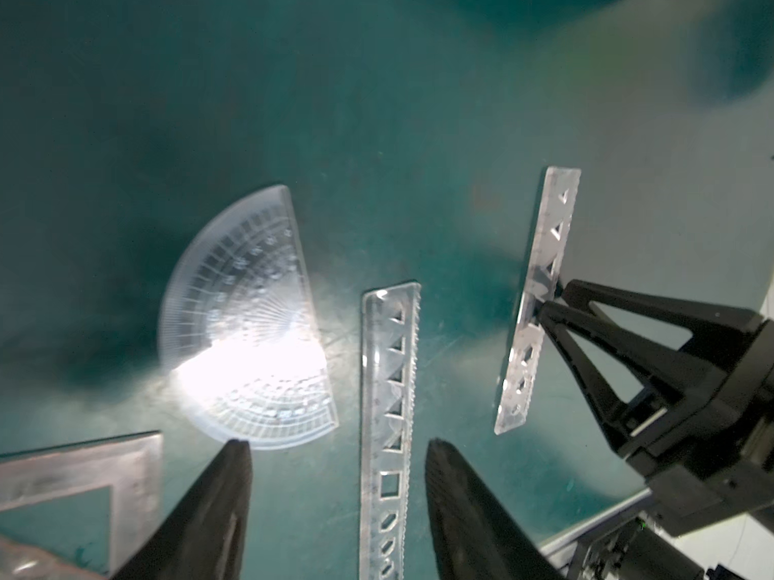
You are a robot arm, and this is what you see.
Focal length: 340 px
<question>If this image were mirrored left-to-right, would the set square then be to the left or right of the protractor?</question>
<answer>Right.</answer>
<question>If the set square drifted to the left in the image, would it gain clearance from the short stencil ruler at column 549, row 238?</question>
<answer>Yes.</answer>
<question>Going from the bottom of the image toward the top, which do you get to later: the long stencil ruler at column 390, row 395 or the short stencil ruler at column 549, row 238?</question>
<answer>The short stencil ruler.</answer>
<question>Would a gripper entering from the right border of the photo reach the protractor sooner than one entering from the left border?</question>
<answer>No.</answer>
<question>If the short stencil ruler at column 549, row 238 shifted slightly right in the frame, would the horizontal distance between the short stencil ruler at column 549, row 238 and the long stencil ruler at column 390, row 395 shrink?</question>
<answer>No.</answer>
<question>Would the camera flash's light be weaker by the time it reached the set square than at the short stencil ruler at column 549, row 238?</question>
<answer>No.</answer>
